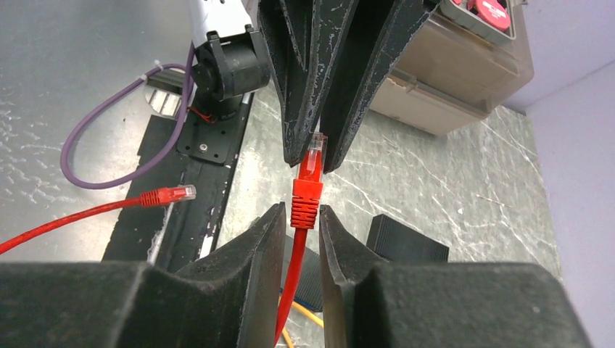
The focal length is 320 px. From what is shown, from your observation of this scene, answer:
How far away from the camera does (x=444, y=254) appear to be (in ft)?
1.724

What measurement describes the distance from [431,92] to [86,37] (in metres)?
0.537

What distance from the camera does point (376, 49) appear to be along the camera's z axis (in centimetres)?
12.2

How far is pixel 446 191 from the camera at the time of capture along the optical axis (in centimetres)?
61.6

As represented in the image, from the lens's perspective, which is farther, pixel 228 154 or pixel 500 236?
pixel 500 236

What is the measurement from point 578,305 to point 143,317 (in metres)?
0.845

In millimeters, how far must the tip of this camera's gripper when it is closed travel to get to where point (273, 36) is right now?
85

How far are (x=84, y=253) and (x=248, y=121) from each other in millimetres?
279

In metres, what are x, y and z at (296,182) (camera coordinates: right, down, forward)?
(-0.007, 0.004, 0.139)

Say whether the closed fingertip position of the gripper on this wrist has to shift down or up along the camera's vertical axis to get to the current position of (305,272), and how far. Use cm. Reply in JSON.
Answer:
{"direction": "down", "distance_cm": 11.8}

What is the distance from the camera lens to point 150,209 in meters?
0.401

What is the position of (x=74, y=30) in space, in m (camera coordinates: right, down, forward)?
(-0.345, -0.205, 0.449)

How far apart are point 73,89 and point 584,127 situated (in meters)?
0.974

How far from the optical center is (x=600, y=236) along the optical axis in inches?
24.43

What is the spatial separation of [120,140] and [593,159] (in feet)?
2.929

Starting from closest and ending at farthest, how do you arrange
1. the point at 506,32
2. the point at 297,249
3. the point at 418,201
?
the point at 297,249, the point at 506,32, the point at 418,201

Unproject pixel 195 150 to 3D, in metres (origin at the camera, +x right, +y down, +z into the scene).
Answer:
(-0.167, -0.031, 0.446)

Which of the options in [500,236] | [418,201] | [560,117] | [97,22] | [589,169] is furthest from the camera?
[560,117]

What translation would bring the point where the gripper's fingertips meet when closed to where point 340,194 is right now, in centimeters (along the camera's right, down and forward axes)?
(5.1, 1.8, 37.4)

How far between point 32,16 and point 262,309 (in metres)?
0.578

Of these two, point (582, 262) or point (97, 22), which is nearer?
point (97, 22)

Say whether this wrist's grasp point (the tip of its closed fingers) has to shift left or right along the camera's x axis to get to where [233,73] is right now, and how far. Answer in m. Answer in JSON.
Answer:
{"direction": "left", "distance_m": 0.088}

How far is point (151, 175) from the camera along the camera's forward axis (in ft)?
1.363

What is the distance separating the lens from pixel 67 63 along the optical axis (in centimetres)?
42.9

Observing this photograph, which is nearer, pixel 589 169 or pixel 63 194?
pixel 63 194

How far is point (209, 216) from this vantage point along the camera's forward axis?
1.412ft

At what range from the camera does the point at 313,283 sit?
425 mm
